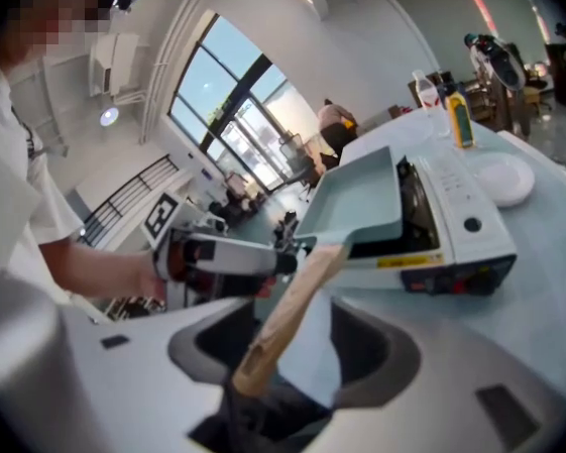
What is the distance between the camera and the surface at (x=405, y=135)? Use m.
0.48 metres
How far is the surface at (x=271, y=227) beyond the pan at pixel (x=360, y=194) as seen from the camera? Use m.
2.71 metres
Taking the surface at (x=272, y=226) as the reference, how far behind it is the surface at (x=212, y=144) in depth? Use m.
1.26 metres
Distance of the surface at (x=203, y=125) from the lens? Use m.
3.78 metres
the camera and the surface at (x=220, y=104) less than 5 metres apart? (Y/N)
Y
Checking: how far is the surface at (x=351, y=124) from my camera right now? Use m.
1.91 metres
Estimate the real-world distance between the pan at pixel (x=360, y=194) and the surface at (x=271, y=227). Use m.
2.73 metres
